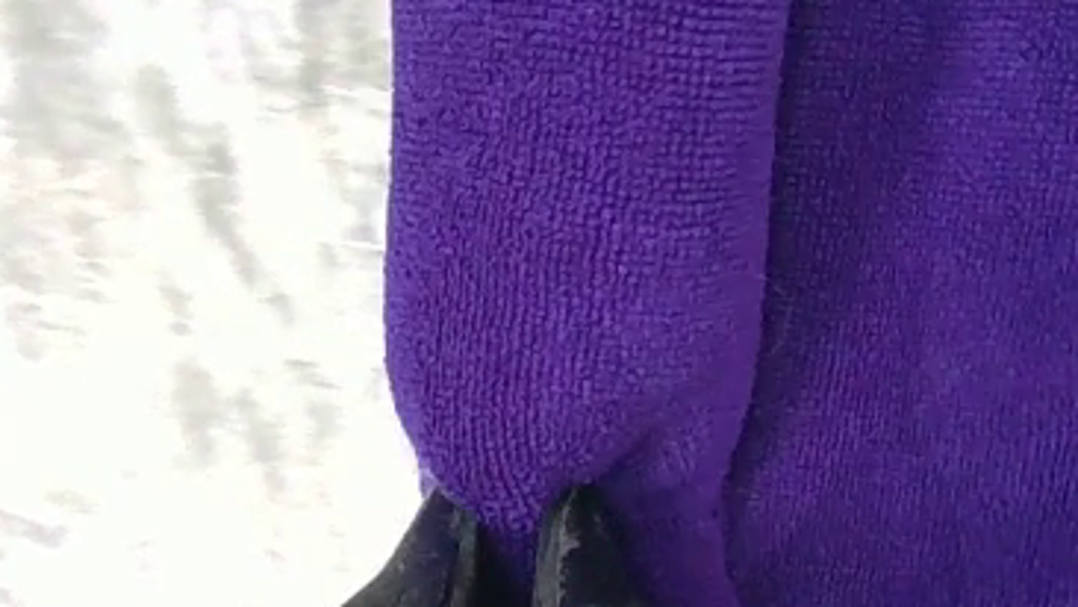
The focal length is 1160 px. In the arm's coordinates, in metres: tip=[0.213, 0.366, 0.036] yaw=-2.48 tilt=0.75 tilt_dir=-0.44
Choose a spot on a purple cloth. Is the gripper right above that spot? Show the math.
Purple cloth: at (938, 125)
Spot straight below the gripper: (585, 457)
Error right in the image ≈ 0.046 m
Error up in the image ≈ 0.048 m
Image right, in the arm's axes = (cos(yaw), sin(yaw)) = (cos(-2.48), sin(-2.48)) = (-0.789, -0.614)
Image up, in the arm's axes = (-sin(yaw), cos(yaw)) = (0.614, -0.789)
Move = error right × image right + error up × image up = 0.046 × (-0.789, -0.614) + 0.048 × (0.614, -0.789) = (-0.007, -0.066) m
Goal = tip + move = (0.213, 0.366) + (-0.007, -0.066) = (0.206, 0.300) m
Distance to move = √((-0.007)² + (-0.066)²) = 0.066 m
Lined up (within 0.02 m)? 0.066 ≥ 0.02, so no
